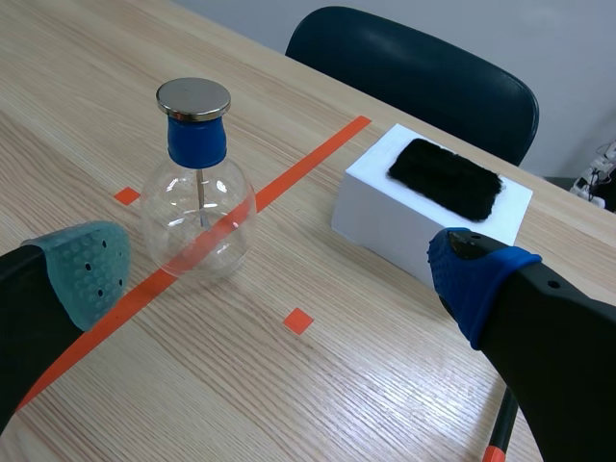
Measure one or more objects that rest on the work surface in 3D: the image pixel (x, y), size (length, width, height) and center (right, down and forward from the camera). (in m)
- clear glass bottle: [197, 207]; [0.072, 0.072, 0.155]; [-0.083, -0.021, 0.287] m

